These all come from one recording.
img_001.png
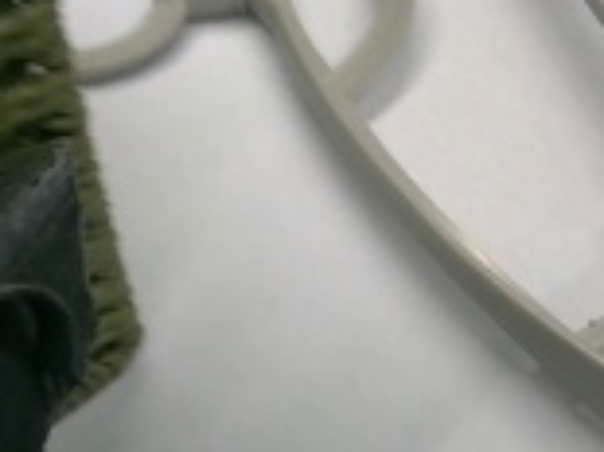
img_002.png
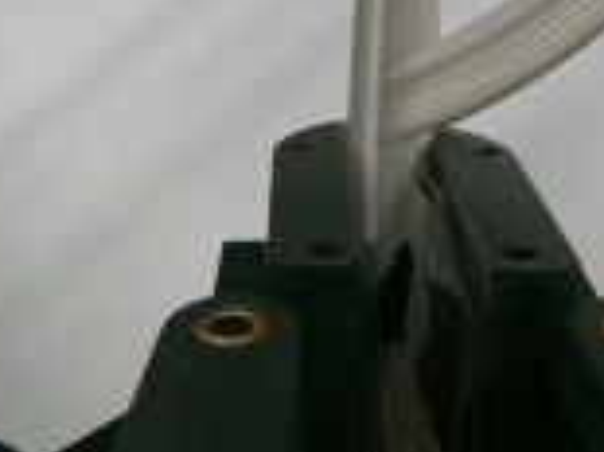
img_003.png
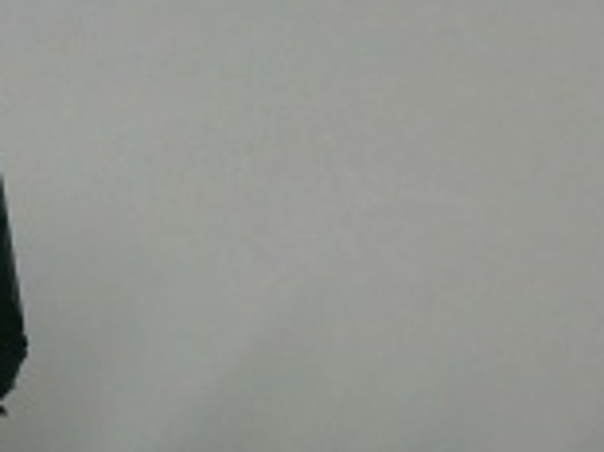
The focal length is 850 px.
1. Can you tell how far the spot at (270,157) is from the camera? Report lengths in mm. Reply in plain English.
260 mm.
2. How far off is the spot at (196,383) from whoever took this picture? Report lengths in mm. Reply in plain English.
201 mm or so.
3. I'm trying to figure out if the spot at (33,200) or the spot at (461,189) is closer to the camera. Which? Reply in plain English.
the spot at (461,189)
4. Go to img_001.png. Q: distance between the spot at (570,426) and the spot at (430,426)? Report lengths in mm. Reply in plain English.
Roughly 29 mm.
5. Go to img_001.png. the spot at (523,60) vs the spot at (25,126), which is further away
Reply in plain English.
That's the spot at (523,60).
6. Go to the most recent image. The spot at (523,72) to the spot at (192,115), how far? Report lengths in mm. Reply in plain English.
That's roughly 110 mm.
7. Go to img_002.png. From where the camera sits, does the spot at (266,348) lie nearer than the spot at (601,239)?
Yes
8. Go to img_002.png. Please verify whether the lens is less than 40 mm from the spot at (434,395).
No
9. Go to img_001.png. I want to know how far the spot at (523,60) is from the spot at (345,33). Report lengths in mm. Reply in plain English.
I get 56 mm.
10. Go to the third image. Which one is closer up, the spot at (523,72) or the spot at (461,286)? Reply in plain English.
Pretty sure it's the spot at (461,286).
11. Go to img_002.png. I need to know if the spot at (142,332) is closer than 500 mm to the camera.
Yes
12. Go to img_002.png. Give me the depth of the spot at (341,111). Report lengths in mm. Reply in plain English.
Estimated at 265 mm.
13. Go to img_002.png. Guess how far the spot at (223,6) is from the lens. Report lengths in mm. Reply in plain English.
Roughly 304 mm from the viewpoint.
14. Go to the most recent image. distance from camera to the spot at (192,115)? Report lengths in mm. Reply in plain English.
The camera is 288 mm from the spot at (192,115).
